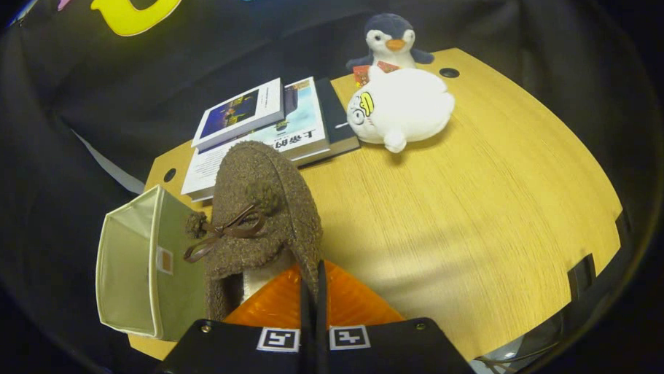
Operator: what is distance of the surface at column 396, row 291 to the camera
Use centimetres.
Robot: 28.6 centimetres
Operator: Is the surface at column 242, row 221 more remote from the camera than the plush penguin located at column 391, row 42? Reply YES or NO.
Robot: NO
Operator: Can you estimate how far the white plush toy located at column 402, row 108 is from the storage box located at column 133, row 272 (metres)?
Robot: 0.613 metres
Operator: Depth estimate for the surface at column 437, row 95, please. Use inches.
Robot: 13.6 inches
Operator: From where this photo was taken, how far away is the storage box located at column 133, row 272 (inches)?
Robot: 12.6 inches
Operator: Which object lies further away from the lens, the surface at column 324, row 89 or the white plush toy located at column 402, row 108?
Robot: The surface at column 324, row 89
